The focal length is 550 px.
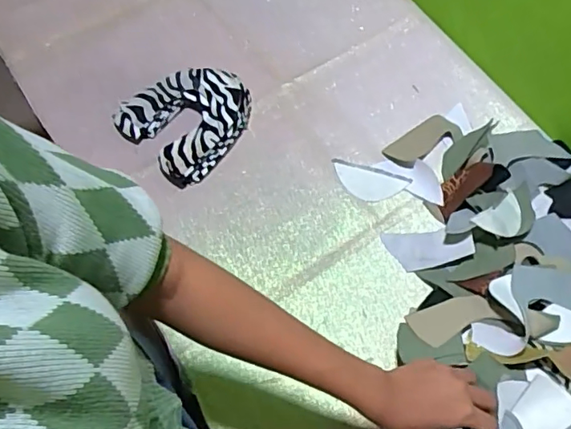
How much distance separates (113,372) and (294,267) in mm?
448

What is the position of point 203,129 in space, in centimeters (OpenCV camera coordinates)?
(-11.7, -12.1, 78.6)

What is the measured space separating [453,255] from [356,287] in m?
0.13

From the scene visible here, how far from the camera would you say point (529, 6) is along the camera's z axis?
0.79 meters

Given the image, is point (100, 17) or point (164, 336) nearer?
point (164, 336)

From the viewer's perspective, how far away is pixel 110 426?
290mm

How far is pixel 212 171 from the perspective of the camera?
789 mm

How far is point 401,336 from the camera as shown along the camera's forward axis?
0.64m

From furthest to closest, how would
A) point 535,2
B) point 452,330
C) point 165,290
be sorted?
point 535,2
point 452,330
point 165,290

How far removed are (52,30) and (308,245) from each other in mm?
579

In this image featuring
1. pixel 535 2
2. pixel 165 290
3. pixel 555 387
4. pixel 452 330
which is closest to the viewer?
pixel 165 290

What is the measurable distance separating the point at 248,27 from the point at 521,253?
1.866ft

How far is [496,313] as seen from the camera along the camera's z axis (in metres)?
0.64

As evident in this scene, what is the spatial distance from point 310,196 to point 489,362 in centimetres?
31.7

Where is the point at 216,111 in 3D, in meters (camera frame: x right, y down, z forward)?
(-0.100, -0.149, 0.797)

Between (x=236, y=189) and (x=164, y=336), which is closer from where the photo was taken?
(x=164, y=336)

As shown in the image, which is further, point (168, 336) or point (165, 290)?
point (168, 336)

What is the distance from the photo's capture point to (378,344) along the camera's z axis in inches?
27.01

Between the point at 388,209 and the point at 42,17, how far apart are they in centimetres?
66.4

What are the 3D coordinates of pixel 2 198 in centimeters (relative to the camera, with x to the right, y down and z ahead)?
(-13.6, -0.8, 26.7)

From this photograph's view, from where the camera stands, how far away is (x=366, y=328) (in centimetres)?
69.5

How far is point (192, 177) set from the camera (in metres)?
0.78

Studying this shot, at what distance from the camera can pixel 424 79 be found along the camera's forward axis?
85.1cm
